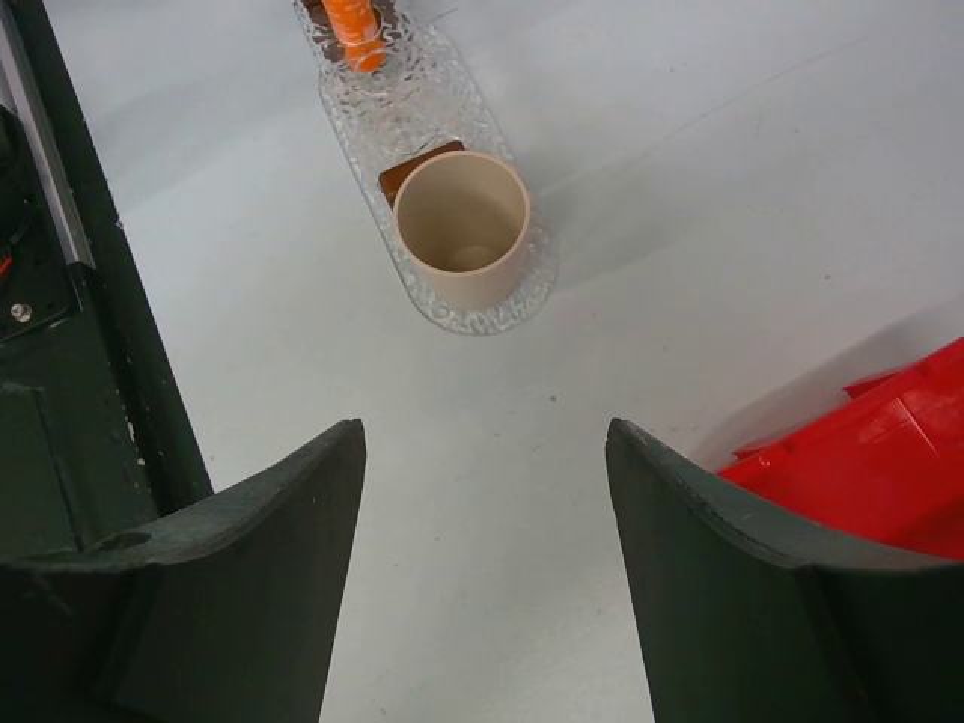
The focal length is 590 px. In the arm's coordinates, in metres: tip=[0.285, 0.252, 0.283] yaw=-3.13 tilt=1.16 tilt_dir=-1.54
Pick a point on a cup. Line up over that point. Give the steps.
Cup: pixel (463, 211)
Going straight down, the gripper lands at: (507, 492)
Offset right in the image ≈ -0.027 m
Offset up in the image ≈ 0.178 m
Image right, in the arm's axes = (cos(yaw), sin(yaw)) = (cos(-3.13), sin(-3.13)) = (-1.000, -0.012)
Image up, in the arm's axes = (-sin(yaw), cos(yaw)) = (0.012, -1.000)
Move = offset right · image right + offset up · image up = -0.027 · (-1.000, -0.012) + 0.178 · (0.012, -1.000) = (0.029, -0.178) m
Goal = tip + move = (0.285, 0.252) + (0.029, -0.178) = (0.314, 0.074) m
Length of the move = √(0.029² + (-0.178)²) = 0.180 m
Lined up to begin with (within 0.02 m)? 0.180 ≥ 0.02, so no
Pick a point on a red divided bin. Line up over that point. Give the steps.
Red divided bin: pixel (871, 470)
Going straight down, the gripper lands at: (507, 492)
Offset right in the image ≈ 0.244 m
Offset up in the image ≈ 0.012 m
Image right, in the arm's axes = (cos(yaw), sin(yaw)) = (cos(-3.13), sin(-3.13)) = (-1.000, -0.012)
Image up, in the arm's axes = (-sin(yaw), cos(yaw)) = (0.012, -1.000)
Move = offset right · image right + offset up · image up = 0.244 · (-1.000, -0.012) + 0.012 · (0.012, -1.000) = (-0.244, -0.015) m
Goal = tip + move = (0.285, 0.252) + (-0.244, -0.015) = (0.041, 0.237) m
Length of the move = √((-0.244)² + (-0.015)²) = 0.244 m
Lined up to begin with (within 0.02 m)? 0.244 ≥ 0.02, so no
